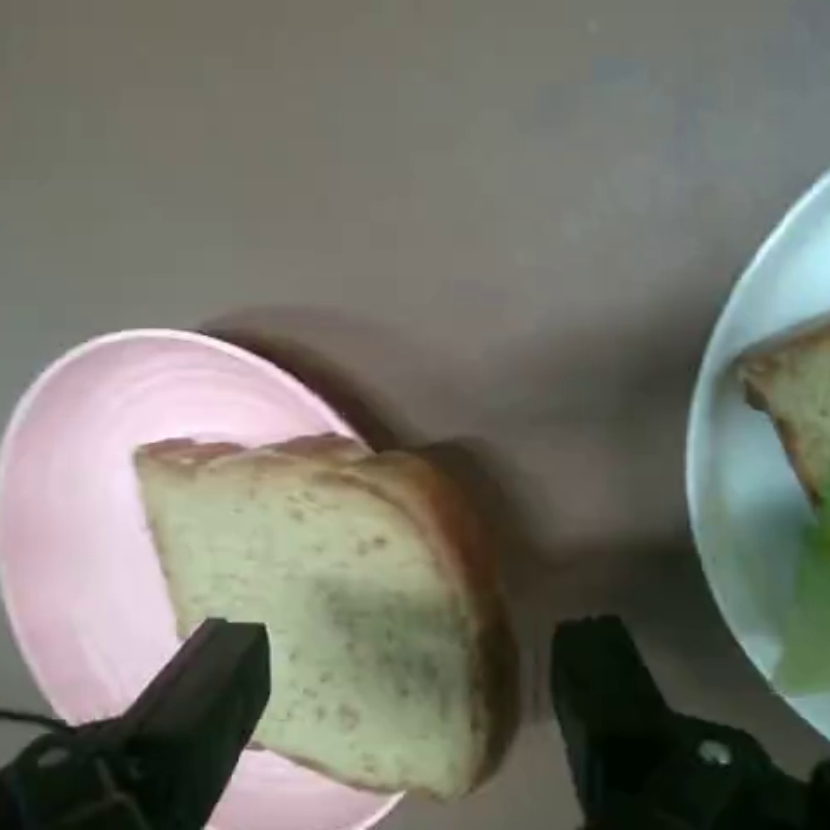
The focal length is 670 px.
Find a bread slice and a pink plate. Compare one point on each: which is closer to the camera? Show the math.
Bread slice: pixel (332, 543), depth: about 18.9 cm
Pink plate: pixel (82, 583), depth: about 28.3 cm
Compare the depths: 18.9 < 28.3
Answer: bread slice
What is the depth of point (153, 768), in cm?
9.2
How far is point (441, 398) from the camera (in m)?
0.22
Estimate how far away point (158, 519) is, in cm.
23.8
